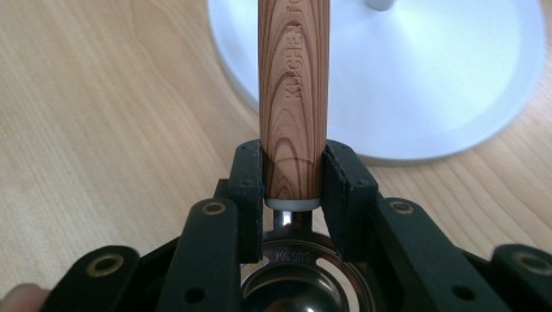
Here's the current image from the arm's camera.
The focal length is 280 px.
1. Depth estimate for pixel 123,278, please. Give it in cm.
~5 cm.
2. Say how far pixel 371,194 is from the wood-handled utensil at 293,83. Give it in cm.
~4 cm.
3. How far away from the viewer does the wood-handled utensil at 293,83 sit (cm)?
~9 cm.
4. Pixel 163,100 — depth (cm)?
~16 cm.
